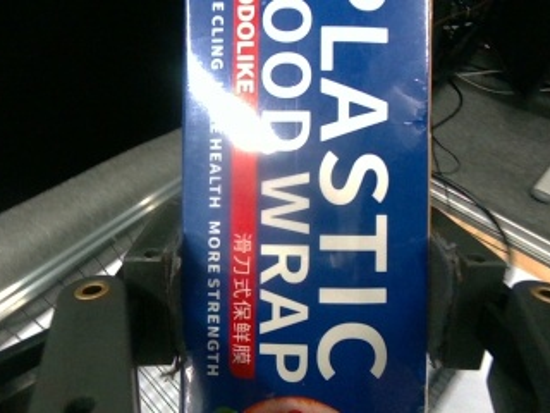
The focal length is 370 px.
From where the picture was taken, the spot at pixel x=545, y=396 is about 0.045 metres away.
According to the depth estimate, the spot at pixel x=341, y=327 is 0.067 metres from the camera.
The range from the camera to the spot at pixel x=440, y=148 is 1.461 metres.
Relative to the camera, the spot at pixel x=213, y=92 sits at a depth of 0.065 metres.
